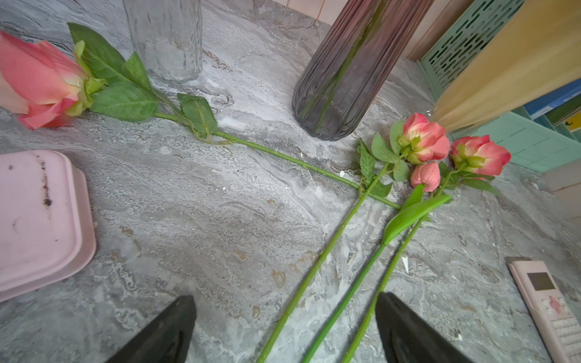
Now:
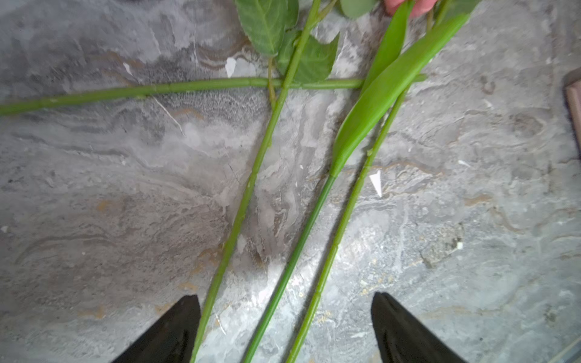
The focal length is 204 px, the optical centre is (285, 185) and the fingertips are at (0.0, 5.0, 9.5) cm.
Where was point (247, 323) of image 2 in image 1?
[320, 315]
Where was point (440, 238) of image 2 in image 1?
[446, 323]
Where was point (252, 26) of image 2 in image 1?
[363, 163]
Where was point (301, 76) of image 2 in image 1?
[374, 191]
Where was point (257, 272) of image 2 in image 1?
[333, 281]
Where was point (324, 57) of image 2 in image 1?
[383, 189]
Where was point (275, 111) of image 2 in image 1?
[361, 199]
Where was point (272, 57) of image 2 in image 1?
[364, 177]
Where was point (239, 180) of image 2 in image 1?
[335, 223]
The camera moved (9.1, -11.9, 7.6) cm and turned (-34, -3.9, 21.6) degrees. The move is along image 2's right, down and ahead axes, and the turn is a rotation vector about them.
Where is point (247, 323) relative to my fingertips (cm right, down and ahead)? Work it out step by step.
In image 1: (320, 315)
Lens distortion: small
Corrected for the turn = (320, 315) rotated by (34, 3.9, -21.6) degrees = (347, 162)
Shift in y = 162 − 323 = -161 px
Pixels from centre = 162 − 185 = -23 px
Depth = (focal length × move down − pixels from centre × move ahead) / shift = (204 × (-11.9) − (-23) × 7.6) / (-161) = (-2427.6 − (-174.8)) / (-161) = -2252.8 / (-161) = 14.0 cm
Right of the camera ≈ -2.6 cm
Down from the camera ≈ 8.9 cm
Offset = (right, down, depth) − fingertips = (-2.6, 8.9, 14.0) − (0.0, 5.0, 9.5) = (-2.6, 3.9, 4.5) cm
Between the fingers? no
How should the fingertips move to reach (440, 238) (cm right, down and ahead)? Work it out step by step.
In image 1: (446, 323)
Lens distortion: small
Corrected for the turn = (446, 323) rotated by (34, 3.9, -21.6) degrees = (466, 127)
Shift in y = 127 − 238 = -111 px
Pixels from centre = 127 − 185 = -58 px
Depth = (focal length × move down − pixels from centre × move ahead) / shift = (204 × (-11.9) − (-58) × 7.6) / (-111) = (-2427.6 − (-440.8)) / (-111) = -1986.8 / (-111) = 17.9 cm
Right of the camera ≈ 13.7 cm
Down from the camera ≈ 4.4 cm
Offset = (right, down, depth) − fingertips = (13.7, 4.4, 17.9) − (0.0, 5.0, 9.5) = (13.7, -0.6, 8.4) cm
Between the fingers? no
